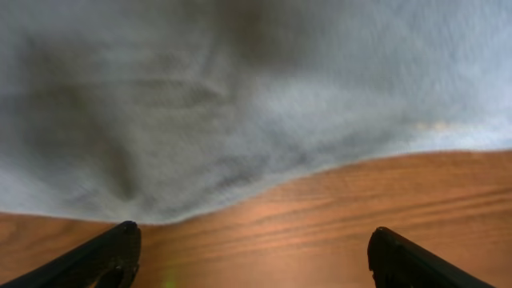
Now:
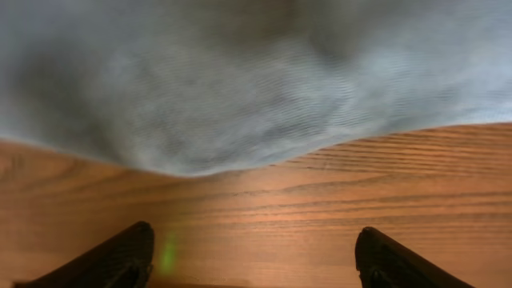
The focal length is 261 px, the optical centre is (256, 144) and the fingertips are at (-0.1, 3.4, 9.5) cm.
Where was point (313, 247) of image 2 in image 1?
[295, 270]
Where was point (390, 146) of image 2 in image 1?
[332, 176]
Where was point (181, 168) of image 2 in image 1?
[156, 218]
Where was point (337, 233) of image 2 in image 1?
[312, 254]
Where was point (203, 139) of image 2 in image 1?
[171, 195]
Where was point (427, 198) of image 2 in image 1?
[379, 214]
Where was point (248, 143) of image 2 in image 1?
[205, 193]
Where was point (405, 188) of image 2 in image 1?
[357, 208]
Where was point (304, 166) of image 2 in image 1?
[267, 200]
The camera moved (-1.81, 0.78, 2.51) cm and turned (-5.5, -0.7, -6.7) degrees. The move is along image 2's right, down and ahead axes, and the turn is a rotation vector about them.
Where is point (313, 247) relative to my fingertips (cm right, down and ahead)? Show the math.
In image 1: (295, 270)
Lens distortion: small
With the camera's turn undone = (295, 270) rotated by (5.5, 0.7, 6.7) degrees = (284, 244)
Parallax in x = 284 - 313 = -29 px
Pixels from centre = 284 - 256 = 28 px
Depth = (focal length * move right - pixels from centre * move ahead) / parallax = (261 * (-1.81) - 28 * 2.51) / (-29) = (-472.41 - 70.28) / (-29) = -542.69 / (-29) = 18.7 cm
Right of the camera = (x - centre x) * depth / focal length = (313 - 256) * 18.7 / 261 = 4.1 cm
Down from the camera = (y - centre y) * depth / focal length = (247 - 144) * 18.7 / 261 = 7.4 cm
From the fingertips = (right, down, depth) - fingertips = (4.1, 7.4, 18.7) - (-0.1, 3.4, 9.5) = (4.2, 4.0, 9.2) cm
Between the fingers? no
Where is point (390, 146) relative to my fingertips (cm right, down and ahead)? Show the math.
In image 1: (332, 176)
Lens distortion: small
With the camera's turn undone = (332, 176) rotated by (5.5, 0.7, 6.7) degrees = (332, 160)
Parallax in x = 332 - 390 = -58 px
Pixels from centre = 332 - 256 = 76 px
Depth = (focal length * move right - pixels from centre * move ahead) / parallax = (261 * (-1.81) - 76 * 2.51) / (-58) = (-472.41 - 190.76) / (-58) = -663.17 / (-58) = 11.4 cm
Right of the camera = (x - centre x) * depth / focal length = (390 - 256) * 11.4 / 261 = 5.9 cm
Down from the camera = (y - centre y) * depth / focal length = (146 - 144) * 11.4 / 261 = 0.1 cm
From the fingertips = (right, down, depth) - fingertips = (5.9, 0.1, 11.4) - (-0.1, 3.4, 9.5) = (6.0, -3.3, 1.9) cm
Between the fingers? no
